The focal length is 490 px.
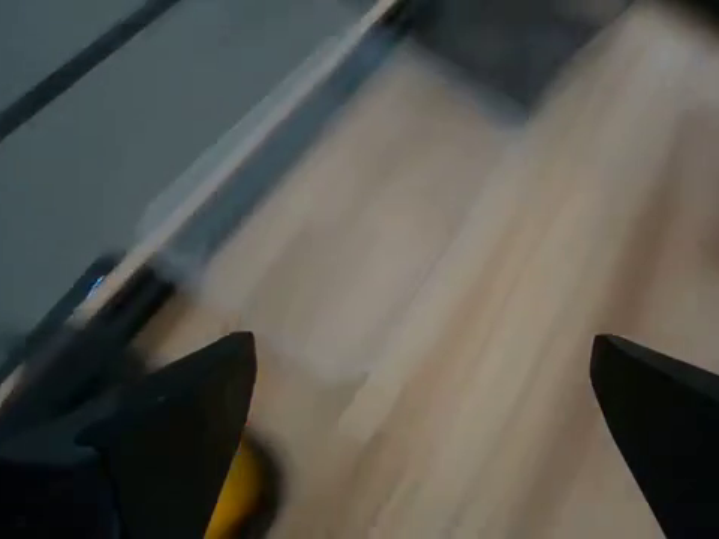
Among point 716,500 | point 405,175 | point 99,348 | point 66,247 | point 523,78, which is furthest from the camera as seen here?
point 66,247

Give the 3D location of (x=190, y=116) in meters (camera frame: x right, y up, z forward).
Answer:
(-0.477, 0.436, 1.409)

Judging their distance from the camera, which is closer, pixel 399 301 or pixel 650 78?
pixel 399 301

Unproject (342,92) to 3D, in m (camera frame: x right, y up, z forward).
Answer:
(-0.013, 0.140, 0.386)

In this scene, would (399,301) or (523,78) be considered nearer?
(399,301)

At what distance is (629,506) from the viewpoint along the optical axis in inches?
11.03

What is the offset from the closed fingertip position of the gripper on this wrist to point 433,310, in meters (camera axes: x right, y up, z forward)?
(0.033, -0.008, 0.215)

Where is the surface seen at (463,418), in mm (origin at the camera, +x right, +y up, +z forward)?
(64, -92, 296)

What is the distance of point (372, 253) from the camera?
1.105ft

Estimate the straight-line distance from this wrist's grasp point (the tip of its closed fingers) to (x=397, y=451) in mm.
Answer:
197

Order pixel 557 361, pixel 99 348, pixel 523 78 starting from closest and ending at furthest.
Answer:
pixel 99 348 → pixel 557 361 → pixel 523 78

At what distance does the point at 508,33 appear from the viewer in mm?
434

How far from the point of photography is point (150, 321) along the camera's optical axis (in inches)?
12.04

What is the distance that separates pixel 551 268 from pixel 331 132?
0.637 feet

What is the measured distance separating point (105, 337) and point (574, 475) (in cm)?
27.5

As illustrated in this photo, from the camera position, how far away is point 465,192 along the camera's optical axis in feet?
1.19

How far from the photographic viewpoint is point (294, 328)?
0.31 meters

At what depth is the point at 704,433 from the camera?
71mm

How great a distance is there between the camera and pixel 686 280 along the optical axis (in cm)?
34.6

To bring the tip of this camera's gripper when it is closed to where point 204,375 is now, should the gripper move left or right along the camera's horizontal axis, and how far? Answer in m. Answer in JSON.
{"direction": "left", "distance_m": 0.043}

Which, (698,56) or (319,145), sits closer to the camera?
(319,145)

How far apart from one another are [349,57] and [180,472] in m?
0.38

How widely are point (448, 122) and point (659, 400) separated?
0.34 meters

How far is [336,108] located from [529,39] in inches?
7.82

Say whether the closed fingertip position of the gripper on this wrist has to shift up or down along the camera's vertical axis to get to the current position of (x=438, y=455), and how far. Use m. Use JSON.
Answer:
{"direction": "down", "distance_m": 0.091}

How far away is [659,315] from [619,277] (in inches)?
1.49

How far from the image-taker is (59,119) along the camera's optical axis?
1.38 metres
